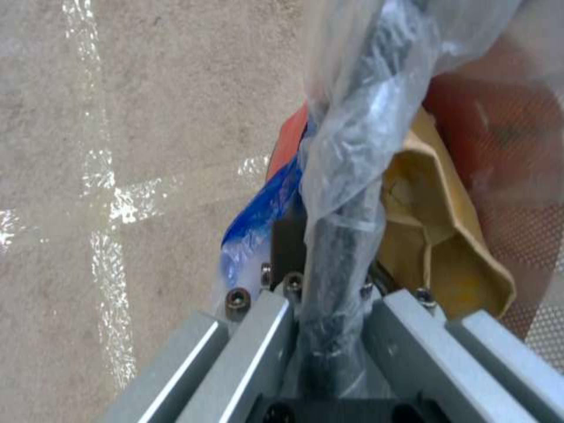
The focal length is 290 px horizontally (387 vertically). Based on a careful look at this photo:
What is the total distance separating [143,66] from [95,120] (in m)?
0.09

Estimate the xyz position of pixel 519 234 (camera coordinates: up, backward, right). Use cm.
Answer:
(-1.2, -19.0, 16.0)

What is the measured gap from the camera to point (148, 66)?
44.1 cm

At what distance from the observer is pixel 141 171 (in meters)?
0.42

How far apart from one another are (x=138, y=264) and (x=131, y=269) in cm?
1.1

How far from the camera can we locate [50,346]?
38.1cm

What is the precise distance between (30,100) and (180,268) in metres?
0.28

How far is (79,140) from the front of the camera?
0.41 m

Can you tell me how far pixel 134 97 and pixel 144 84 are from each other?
0.02 m

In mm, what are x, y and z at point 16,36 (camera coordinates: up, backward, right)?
(188, -410, -381)

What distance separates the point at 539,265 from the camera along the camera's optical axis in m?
0.18

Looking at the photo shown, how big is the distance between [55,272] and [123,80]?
0.747ft

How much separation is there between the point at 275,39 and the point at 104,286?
0.39m

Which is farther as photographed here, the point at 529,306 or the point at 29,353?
the point at 29,353

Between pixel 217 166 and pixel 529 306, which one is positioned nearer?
pixel 529 306

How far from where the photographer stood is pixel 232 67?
46.7 cm

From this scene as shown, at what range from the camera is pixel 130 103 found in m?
0.43

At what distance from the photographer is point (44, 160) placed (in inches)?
15.79

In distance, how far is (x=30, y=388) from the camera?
1.221ft

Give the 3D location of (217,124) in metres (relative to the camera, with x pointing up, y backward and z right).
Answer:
(0.103, -0.454, -0.100)
